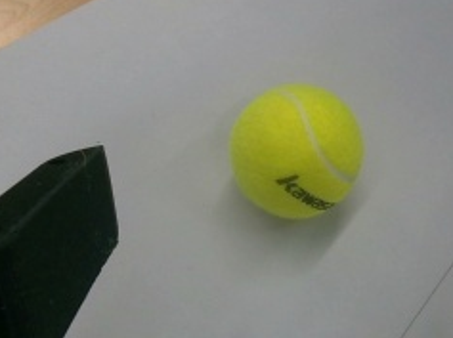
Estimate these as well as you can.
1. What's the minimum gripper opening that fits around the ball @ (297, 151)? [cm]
About 6.1 centimetres, judging by the image.
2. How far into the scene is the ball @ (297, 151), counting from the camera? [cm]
Depth: 17.9 centimetres.
